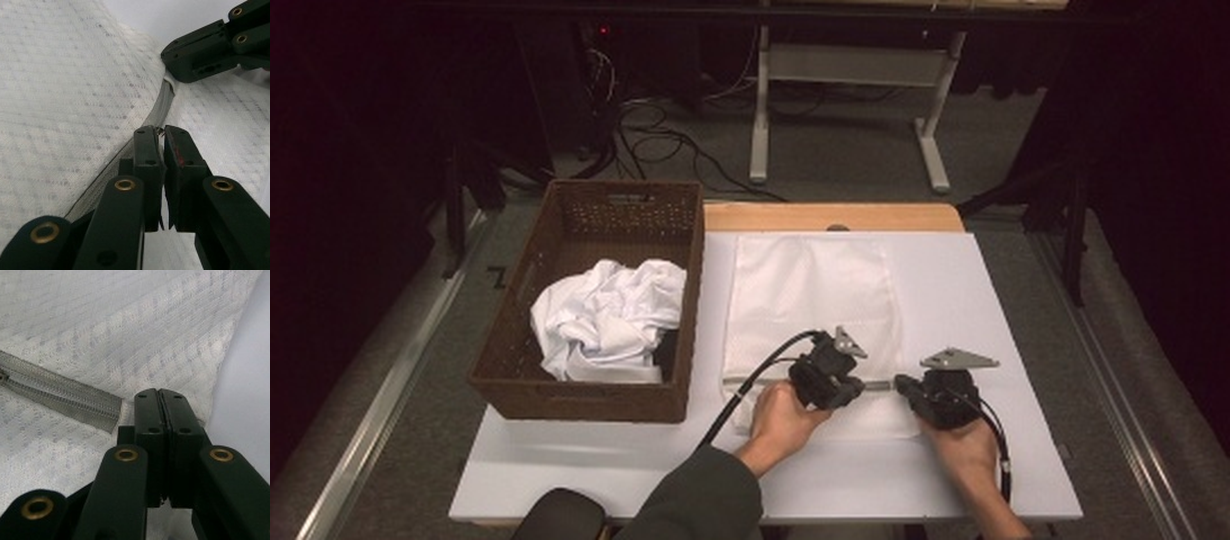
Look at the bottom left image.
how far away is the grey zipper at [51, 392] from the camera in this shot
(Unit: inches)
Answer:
I'd estimate 4 in.
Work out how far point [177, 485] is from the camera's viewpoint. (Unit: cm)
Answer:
That's 8 cm.
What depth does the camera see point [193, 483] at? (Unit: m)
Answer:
0.07 m, roughly.
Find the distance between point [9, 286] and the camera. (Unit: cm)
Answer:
Close to 14 cm.
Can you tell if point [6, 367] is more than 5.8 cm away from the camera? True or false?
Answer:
True.
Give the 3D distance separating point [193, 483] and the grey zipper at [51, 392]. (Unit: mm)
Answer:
approx 65 mm
